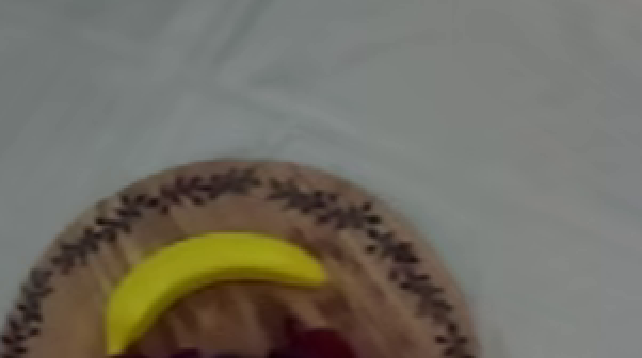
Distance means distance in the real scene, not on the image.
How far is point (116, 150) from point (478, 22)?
0.905ft

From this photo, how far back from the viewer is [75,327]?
1.674 ft

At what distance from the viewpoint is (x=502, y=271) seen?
20.24 inches

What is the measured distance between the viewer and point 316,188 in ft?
1.78

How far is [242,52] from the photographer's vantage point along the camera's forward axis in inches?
23.42

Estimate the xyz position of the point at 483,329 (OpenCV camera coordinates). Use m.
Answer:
(0.100, 0.092, 0.499)

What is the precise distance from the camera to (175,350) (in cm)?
50.2

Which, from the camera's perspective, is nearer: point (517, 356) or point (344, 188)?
point (517, 356)

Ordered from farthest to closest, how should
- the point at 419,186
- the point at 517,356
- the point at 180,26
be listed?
the point at 180,26 > the point at 419,186 > the point at 517,356

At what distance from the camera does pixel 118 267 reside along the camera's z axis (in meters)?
0.53

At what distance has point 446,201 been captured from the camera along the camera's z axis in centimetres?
53.6

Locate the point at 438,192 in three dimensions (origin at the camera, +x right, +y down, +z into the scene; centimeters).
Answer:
(7.6, 0.9, 53.9)

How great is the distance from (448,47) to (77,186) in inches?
10.98

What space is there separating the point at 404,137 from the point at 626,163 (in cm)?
15.4

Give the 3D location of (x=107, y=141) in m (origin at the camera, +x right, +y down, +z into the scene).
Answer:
(-0.150, -0.026, 0.571)

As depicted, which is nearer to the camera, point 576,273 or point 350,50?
point 576,273

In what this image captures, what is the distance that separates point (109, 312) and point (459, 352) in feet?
0.70

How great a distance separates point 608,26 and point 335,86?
0.21 metres

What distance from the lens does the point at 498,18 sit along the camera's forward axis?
593 millimetres

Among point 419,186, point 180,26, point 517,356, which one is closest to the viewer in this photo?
point 517,356

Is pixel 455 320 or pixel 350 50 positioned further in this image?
pixel 350 50

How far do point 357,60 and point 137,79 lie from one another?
15.9 cm

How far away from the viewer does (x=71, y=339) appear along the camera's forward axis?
0.51 m
